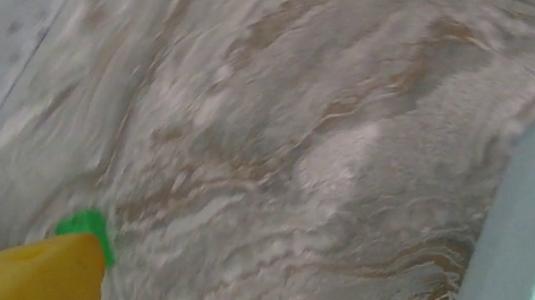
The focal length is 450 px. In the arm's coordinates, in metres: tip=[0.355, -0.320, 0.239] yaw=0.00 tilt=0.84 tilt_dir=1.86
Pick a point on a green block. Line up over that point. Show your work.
Green block: at (87, 221)
Where the gripper would land: (426, 253)
Error right in the picture: about -0.255 m
Error up in the picture: about 0.024 m
Picture right, in the arm's axes = (cos(yaw), sin(yaw)) = (cos(0.00), sin(0.00)) = (1.000, 0.000)
Picture up, in the arm's axes = (-sin(yaw), cos(yaw)) = (0.000, 1.000)
Move = error right * picture right + error up * picture up = -0.255 * (1.000, 0.000) + 0.024 * (0.000, 1.000) = (-0.255, 0.024) m
New position = tip + move = (0.355, -0.320) + (-0.255, 0.024) = (0.100, -0.296) m
Length of the move = sqrt((-0.255)^2 + 0.024^2) = 0.256 m
Lined up already (within 0.02 m)? 0.256 >= 0.02, so no
